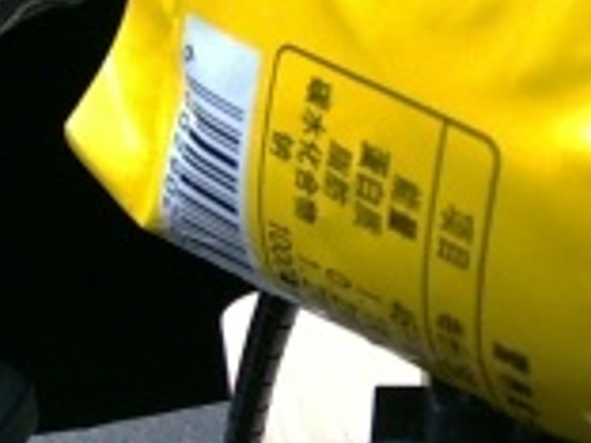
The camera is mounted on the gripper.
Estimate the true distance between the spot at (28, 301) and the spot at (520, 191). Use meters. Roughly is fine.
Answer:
About 1.08m.
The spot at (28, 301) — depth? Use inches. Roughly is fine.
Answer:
About 42in.
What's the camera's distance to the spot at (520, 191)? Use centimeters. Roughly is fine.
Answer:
About 6cm.
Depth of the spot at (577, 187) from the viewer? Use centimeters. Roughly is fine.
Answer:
About 6cm.
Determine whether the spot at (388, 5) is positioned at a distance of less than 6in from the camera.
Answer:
Yes.
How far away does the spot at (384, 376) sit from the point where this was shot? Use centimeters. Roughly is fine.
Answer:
About 34cm.
